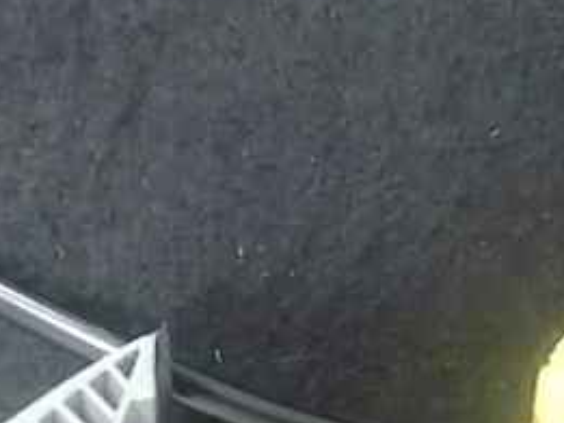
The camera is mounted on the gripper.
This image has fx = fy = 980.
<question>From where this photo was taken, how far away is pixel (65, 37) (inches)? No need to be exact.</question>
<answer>5 inches</answer>
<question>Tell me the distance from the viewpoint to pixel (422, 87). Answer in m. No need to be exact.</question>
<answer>0.13 metres</answer>
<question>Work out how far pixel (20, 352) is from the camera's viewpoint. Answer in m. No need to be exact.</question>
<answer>0.13 metres</answer>
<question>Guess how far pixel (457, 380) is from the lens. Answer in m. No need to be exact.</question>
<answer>0.13 metres</answer>
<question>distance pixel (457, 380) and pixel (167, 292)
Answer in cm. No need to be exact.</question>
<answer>4 centimetres</answer>
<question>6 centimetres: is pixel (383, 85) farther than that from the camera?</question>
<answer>yes</answer>
